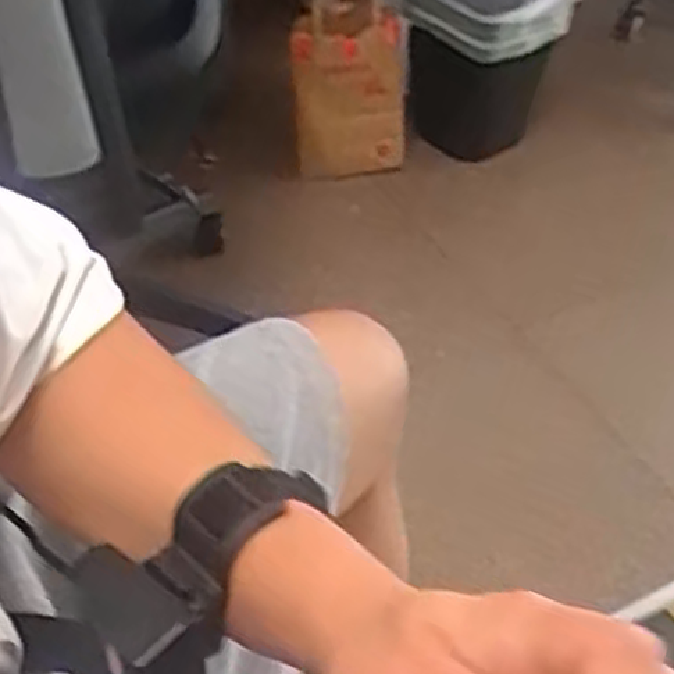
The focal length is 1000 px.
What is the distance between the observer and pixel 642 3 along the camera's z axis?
2.047 metres

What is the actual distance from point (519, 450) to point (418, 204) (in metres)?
0.555

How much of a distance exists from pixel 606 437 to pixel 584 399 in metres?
0.089

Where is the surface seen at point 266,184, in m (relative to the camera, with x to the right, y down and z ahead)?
(-0.133, -0.286, 1.900)

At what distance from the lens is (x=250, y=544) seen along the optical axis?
1.204ft

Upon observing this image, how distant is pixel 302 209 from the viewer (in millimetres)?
1865

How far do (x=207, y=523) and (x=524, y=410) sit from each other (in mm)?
1190

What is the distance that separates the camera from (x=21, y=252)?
41.3 cm

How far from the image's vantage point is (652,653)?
0.244m

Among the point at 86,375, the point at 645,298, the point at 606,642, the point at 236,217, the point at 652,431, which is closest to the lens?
the point at 606,642

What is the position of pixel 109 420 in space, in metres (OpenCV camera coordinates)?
(-0.094, 0.035, 0.414)

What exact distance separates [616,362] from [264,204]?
71.0 cm

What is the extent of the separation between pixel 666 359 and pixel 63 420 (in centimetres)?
123.8

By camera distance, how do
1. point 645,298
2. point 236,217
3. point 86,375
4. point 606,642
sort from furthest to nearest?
point 236,217 > point 645,298 > point 86,375 > point 606,642

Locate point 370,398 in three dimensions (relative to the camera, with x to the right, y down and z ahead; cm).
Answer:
(2.5, 4.6, 75.4)

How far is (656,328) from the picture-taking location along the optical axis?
1.545m

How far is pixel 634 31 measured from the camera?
7.042ft

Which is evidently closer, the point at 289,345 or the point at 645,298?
the point at 289,345

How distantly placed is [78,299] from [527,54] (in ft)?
4.498

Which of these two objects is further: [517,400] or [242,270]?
[242,270]

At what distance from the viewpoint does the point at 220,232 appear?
1752mm

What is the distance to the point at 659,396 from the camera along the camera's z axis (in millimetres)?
1457
